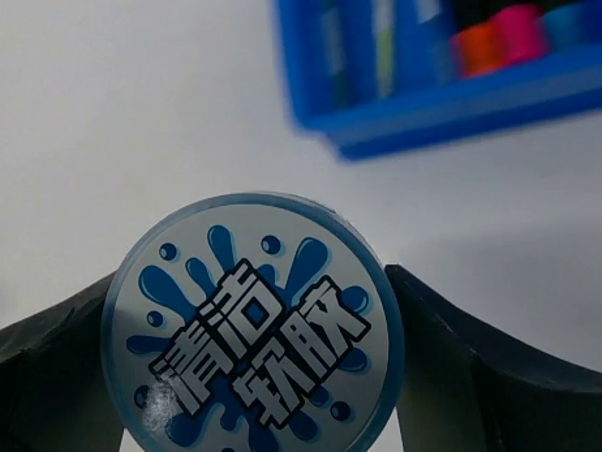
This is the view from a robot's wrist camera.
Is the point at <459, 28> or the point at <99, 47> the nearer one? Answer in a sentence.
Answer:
The point at <459, 28> is closest.
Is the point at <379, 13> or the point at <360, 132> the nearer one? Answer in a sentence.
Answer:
The point at <360, 132> is closest.
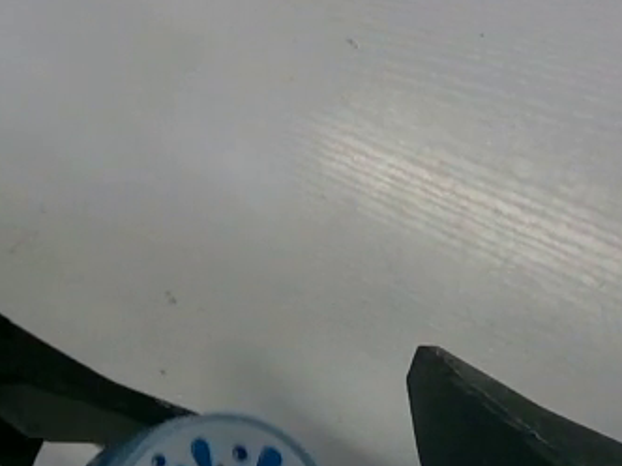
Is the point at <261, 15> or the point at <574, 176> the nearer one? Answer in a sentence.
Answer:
The point at <574, 176> is closest.
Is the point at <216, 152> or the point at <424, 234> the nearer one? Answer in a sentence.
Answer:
The point at <424, 234> is closest.
